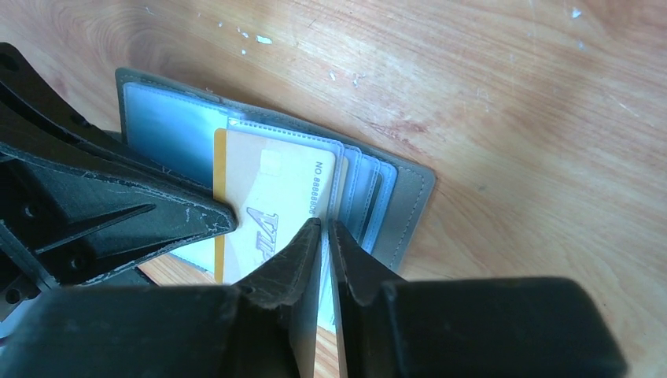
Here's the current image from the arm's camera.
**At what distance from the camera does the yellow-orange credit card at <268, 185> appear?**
0.15 meters

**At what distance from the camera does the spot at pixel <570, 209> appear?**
0.11 meters

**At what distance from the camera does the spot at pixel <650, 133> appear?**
0.10 meters

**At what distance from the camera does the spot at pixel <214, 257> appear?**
0.18 meters

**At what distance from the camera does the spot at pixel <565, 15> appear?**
0.10 meters

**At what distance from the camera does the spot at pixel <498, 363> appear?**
0.03 meters

